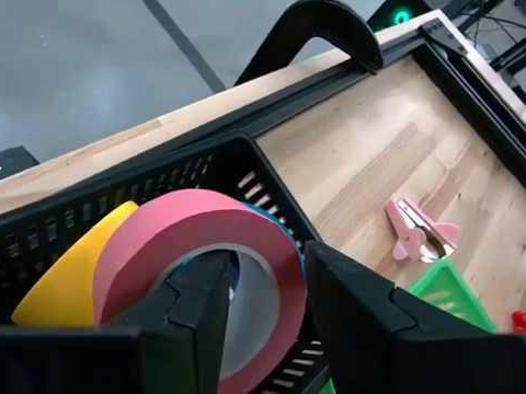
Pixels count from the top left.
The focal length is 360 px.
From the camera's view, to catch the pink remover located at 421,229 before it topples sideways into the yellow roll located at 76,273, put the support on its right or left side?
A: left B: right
A
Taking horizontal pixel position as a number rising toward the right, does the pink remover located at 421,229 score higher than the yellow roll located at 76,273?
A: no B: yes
B
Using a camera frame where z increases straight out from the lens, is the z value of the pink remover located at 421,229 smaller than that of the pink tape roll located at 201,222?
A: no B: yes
A
